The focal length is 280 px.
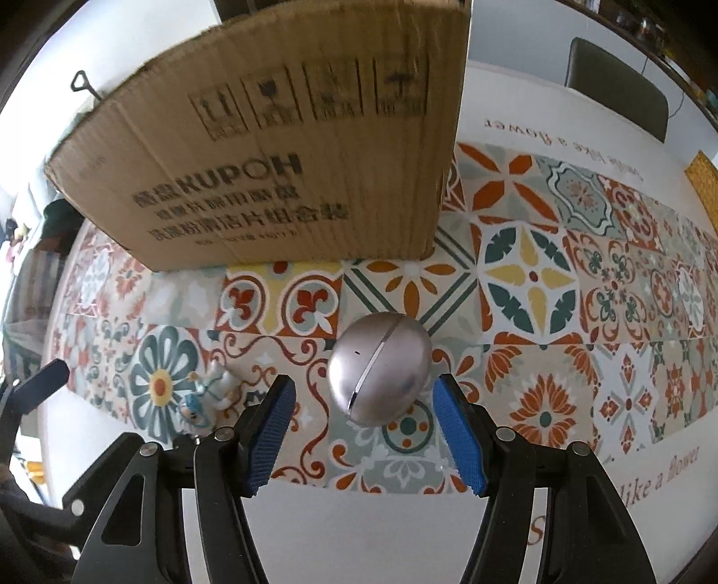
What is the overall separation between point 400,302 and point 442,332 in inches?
1.28

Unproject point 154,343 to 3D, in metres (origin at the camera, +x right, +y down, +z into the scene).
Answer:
(-0.171, 0.028, 0.178)

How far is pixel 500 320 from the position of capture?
0.534 feet

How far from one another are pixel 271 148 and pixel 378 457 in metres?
0.162

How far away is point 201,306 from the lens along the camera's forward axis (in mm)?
184

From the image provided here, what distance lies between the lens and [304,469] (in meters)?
0.142

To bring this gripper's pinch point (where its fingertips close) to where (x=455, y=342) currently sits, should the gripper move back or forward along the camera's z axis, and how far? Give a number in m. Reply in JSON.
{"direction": "forward", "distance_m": 0.032}

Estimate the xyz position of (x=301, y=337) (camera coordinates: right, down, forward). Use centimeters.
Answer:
(-3.9, 1.8, 17.0)

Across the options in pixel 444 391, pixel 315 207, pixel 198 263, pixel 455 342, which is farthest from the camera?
pixel 198 263

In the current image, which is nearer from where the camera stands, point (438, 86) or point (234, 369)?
point (438, 86)

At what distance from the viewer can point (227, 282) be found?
18.8cm

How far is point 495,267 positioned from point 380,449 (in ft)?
0.459

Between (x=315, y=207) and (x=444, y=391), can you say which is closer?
(x=444, y=391)

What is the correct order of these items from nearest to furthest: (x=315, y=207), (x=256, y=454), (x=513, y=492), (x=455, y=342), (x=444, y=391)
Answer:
(x=513, y=492), (x=256, y=454), (x=444, y=391), (x=315, y=207), (x=455, y=342)

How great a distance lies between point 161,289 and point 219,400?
4.89 inches

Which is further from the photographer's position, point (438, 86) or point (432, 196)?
point (432, 196)

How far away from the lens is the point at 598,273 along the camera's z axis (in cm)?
16.6

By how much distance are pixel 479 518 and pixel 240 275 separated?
0.233 metres

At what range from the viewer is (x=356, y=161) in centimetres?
9.9

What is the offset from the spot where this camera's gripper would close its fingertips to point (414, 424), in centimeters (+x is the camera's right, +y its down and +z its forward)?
(2.8, 2.9, 1.8)

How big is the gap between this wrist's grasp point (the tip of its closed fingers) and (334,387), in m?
0.017

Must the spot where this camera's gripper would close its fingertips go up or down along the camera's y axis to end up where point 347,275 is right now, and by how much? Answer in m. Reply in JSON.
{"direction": "up", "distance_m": 0.059}

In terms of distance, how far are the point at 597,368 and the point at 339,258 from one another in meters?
0.202

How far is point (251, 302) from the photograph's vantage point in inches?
7.14

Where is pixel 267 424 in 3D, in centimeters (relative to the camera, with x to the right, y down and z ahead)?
(-3.2, 3.9, 8.4)

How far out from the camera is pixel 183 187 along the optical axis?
0.343 ft

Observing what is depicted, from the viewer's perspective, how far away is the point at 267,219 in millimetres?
136
